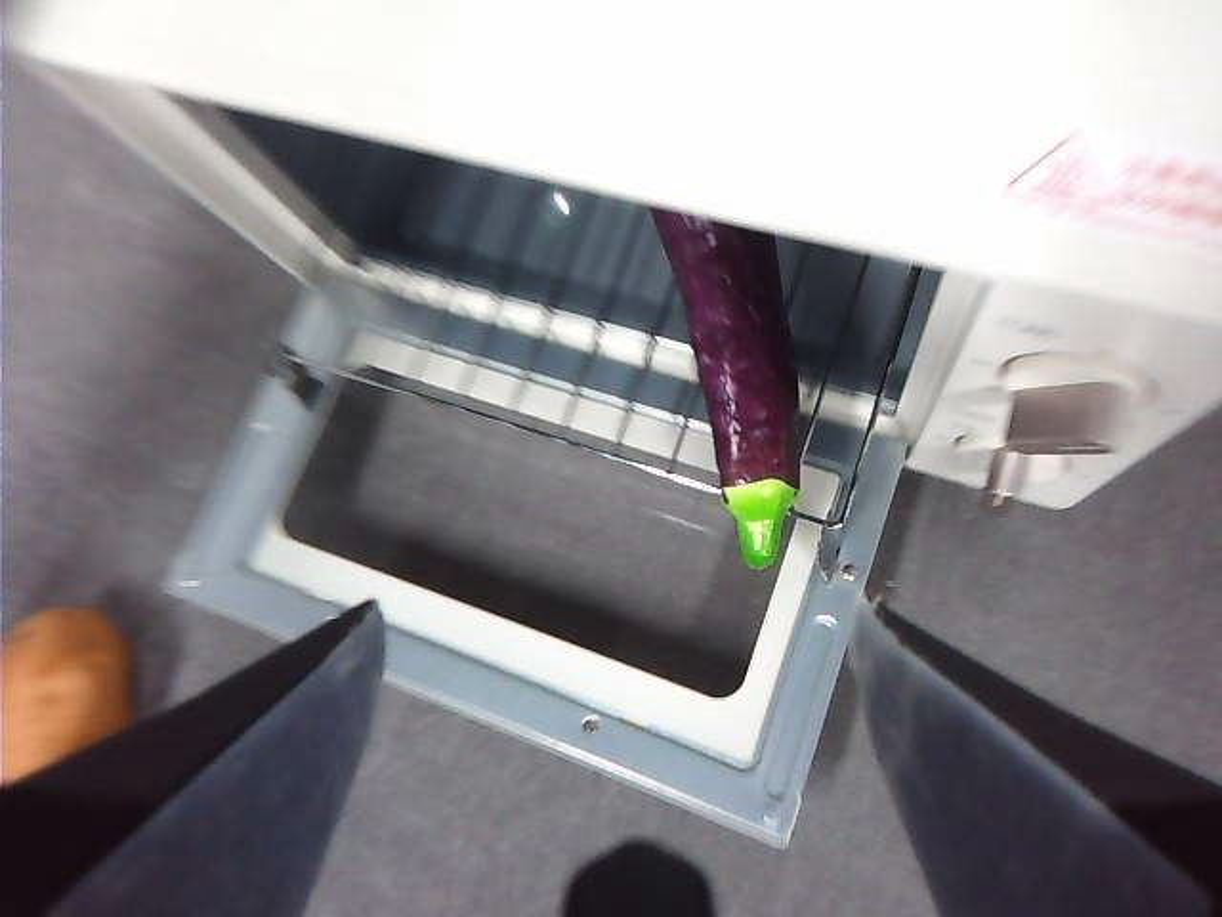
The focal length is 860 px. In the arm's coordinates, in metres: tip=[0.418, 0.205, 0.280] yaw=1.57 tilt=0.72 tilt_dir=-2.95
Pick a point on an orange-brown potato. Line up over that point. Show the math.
Orange-brown potato: pixel (58, 690)
Where the gripper would land: (711, 705)
Offset right in the picture ≈ -0.289 m
Offset up in the picture ≈ 0.006 m
Picture right, in the arm's axes = (cos(yaw), sin(yaw)) = (cos(1.57), sin(1.57)) = (0.001, 1.000)
Picture up, in the arm's axes = (-sin(yaw), cos(yaw)) = (-1.000, 0.001)
Move = offset right × picture right + offset up × picture up = -0.289 × (0.001, 1.000) + 0.006 × (-1.000, 0.001) = (-0.006, -0.289) m
Target = tip + move = (0.418, 0.205) + (-0.006, -0.289) = (0.412, -0.084) m
Length of the move = √((-0.006)² + (-0.289)²) = 0.289 m
Already lined up (within 0.02 m)? 0.289 ≥ 0.02, so no
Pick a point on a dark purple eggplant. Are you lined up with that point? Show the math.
Dark purple eggplant: pixel (736, 365)
Where the gripper would land: (711, 705)
Offset right in the picture ≈ 0.016 m
Offset up in the picture ≈ 0.106 m
Picture right, in the arm's axes = (cos(yaw), sin(yaw)) = (cos(1.57), sin(1.57)) = (0.001, 1.000)
Picture up, in the arm's axes = (-sin(yaw), cos(yaw)) = (-1.000, 0.001)
Move = offset right × picture right + offset up × picture up = 0.016 × (0.001, 1.000) + 0.106 × (-1.000, 0.001) = (-0.106, 0.016) m
Target = tip + move = (0.418, 0.205) + (-0.106, 0.016) = (0.312, 0.221) m
Length of the move = √((-0.106)² + 0.016²) = 0.107 m
Lined up (within 0.02 m)? 0.107 ≥ 0.02, so no
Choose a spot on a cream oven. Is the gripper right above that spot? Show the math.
Cream oven: pixel (575, 79)
Where the gripper would land: (711, 705)
Offset right in the picture ≈ -0.022 m
Offset up in the picture ≈ 0.149 m
Picture right, in the arm's axes = (cos(yaw), sin(yaw)) = (cos(1.57), sin(1.57)) = (0.001, 1.000)
Picture up, in the arm's axes = (-sin(yaw), cos(yaw)) = (-1.000, 0.001)
Move = offset right × picture right + offset up × picture up = -0.022 × (0.001, 1.000) + 0.149 × (-1.000, 0.001) = (-0.149, -0.022) m
Target = tip + move = (0.418, 0.205) + (-0.149, -0.022) = (0.269, 0.183) m
Length of the move = √((-0.149)² + (-0.022)²) = 0.151 m
Lined up (within 0.02 m)? 0.151 ≥ 0.02, so no
